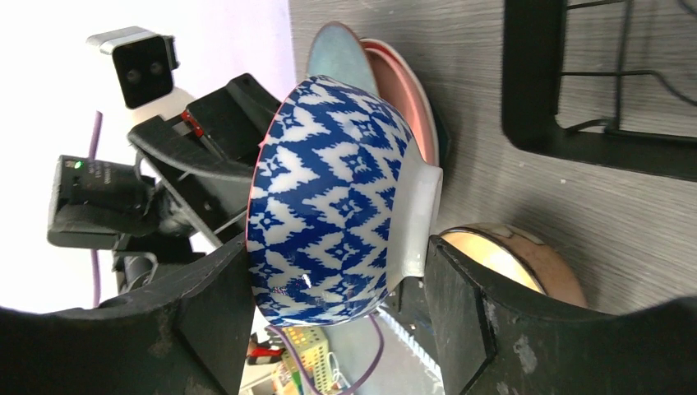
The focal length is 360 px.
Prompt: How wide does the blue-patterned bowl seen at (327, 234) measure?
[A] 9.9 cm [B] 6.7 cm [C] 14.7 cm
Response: B

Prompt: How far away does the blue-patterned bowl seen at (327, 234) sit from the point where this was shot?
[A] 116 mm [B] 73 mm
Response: A

